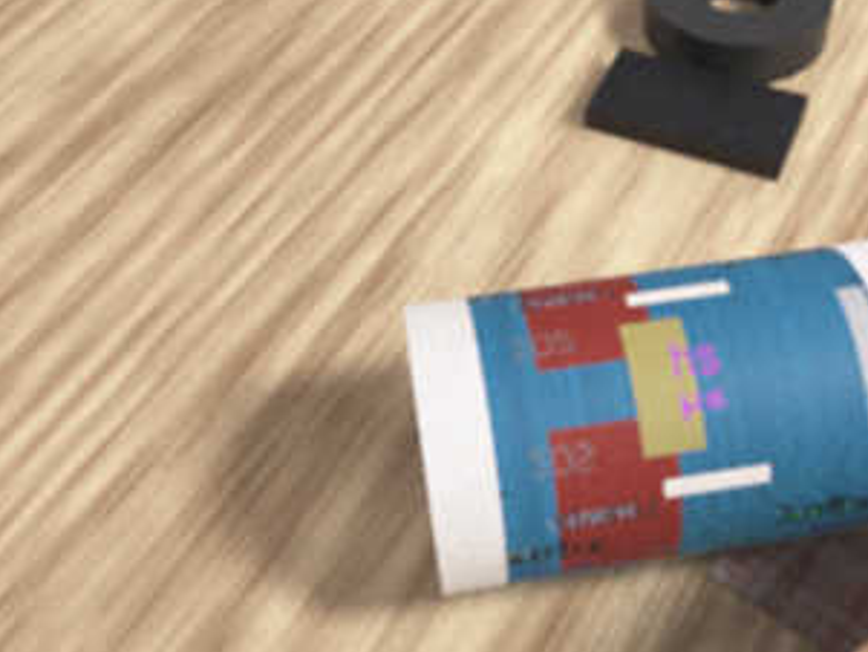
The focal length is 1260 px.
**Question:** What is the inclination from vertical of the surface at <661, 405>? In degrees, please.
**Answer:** 60 degrees

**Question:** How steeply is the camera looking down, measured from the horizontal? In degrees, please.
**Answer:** 53 degrees

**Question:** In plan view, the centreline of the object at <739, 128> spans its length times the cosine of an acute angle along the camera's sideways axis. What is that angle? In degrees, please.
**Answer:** 26 degrees

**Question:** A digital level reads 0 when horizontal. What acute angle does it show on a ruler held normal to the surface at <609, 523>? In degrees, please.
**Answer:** 16 degrees

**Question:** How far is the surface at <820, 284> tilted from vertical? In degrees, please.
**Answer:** 79 degrees

